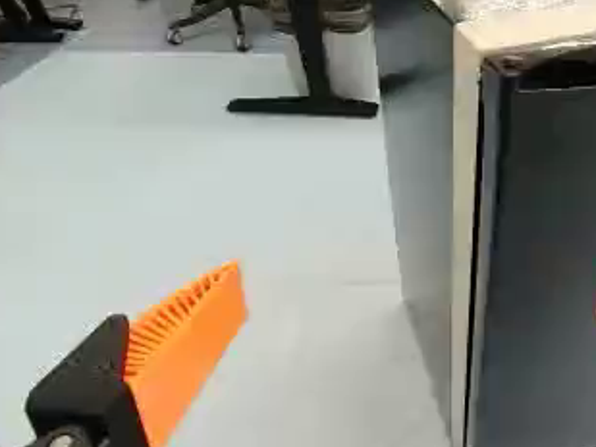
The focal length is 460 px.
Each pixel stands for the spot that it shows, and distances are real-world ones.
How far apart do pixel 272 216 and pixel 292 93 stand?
2.283 ft

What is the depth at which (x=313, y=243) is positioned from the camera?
1268 mm

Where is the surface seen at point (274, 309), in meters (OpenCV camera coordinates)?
(-0.044, 0.197, 1.157)

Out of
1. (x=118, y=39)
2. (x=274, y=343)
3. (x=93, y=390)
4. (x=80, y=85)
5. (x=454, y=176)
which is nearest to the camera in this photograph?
(x=93, y=390)

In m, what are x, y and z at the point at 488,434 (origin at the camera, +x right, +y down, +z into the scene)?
(0.257, 0.289, 0.614)

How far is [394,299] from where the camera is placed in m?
1.08

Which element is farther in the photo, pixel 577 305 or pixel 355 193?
pixel 355 193

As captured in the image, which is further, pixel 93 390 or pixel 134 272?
pixel 134 272

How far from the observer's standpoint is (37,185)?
175.4cm

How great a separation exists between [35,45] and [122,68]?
73.1 cm

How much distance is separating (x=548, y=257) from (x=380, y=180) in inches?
39.83

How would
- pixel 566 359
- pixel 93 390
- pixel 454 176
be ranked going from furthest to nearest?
pixel 566 359
pixel 454 176
pixel 93 390

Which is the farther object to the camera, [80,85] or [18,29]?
[18,29]

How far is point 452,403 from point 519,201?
48.6 cm

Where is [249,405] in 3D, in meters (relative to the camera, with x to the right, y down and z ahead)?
(-0.082, 0.355, 1.009)

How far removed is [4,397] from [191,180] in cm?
69.5

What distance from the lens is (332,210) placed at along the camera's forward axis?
4.394 ft

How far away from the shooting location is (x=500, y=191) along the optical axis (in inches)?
12.72

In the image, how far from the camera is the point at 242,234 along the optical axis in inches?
53.59

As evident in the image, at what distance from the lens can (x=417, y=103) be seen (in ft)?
1.57

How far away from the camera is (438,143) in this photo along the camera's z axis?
434 millimetres

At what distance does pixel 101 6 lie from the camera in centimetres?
310.5

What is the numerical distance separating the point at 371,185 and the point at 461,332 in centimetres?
88.3
